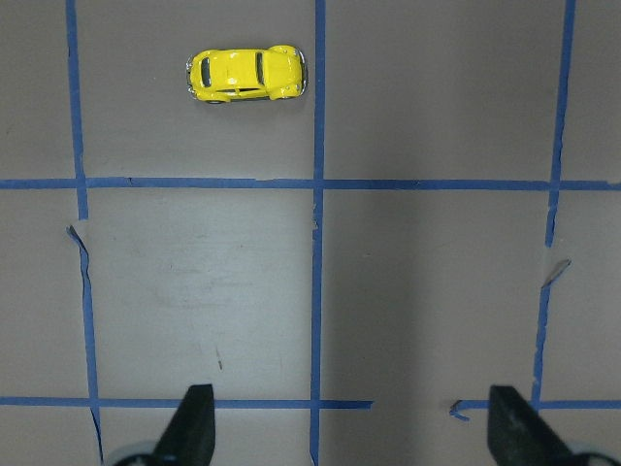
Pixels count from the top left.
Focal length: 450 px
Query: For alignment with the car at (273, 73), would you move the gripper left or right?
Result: Looks like left.
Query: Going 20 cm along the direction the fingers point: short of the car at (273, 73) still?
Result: Yep
